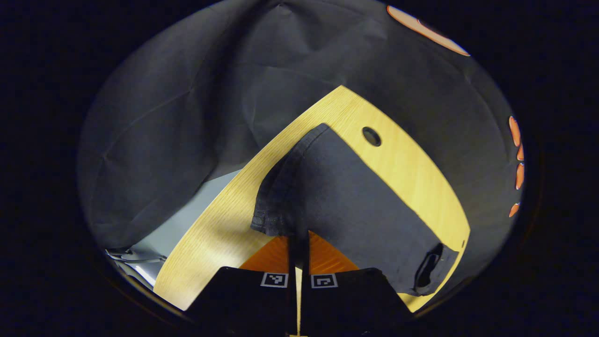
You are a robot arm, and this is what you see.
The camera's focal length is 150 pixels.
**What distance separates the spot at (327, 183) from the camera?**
The depth is 17.5 cm.

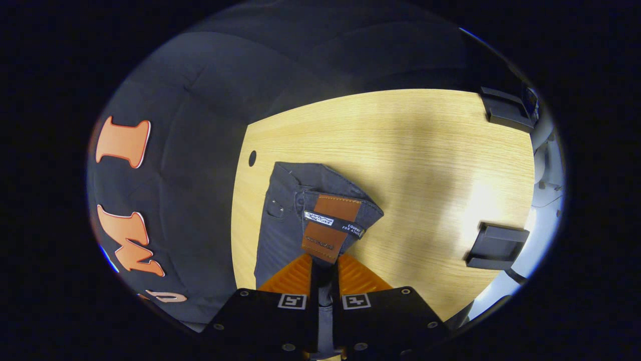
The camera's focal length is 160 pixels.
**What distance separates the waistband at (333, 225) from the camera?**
The depth is 13.0 cm.

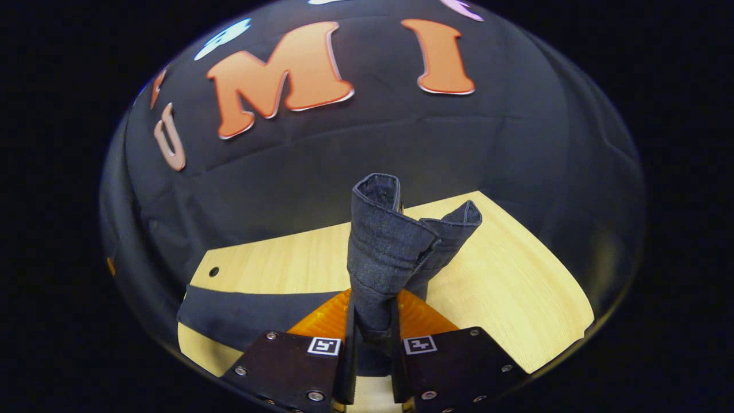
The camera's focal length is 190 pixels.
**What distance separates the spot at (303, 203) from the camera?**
The depth is 52.0 cm.

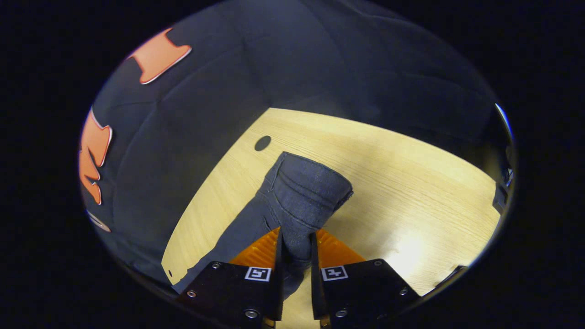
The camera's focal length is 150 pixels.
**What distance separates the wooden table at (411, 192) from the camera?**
The depth is 16.2 cm.

